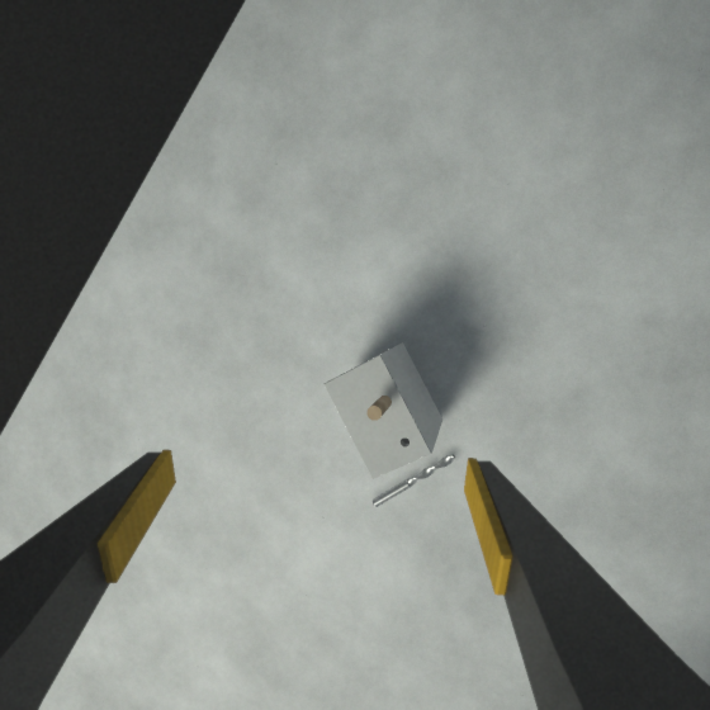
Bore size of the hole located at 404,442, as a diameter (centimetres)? 0.5 cm
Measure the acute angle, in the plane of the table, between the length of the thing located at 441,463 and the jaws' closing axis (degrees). 37°
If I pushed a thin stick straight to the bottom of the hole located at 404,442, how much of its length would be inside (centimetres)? 0.7 cm
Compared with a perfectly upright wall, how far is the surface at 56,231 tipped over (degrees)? 0°
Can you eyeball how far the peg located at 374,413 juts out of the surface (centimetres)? 2.7 cm
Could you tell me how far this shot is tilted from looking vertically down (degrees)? 16°
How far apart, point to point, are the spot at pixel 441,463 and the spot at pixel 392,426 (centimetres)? 8.6 cm
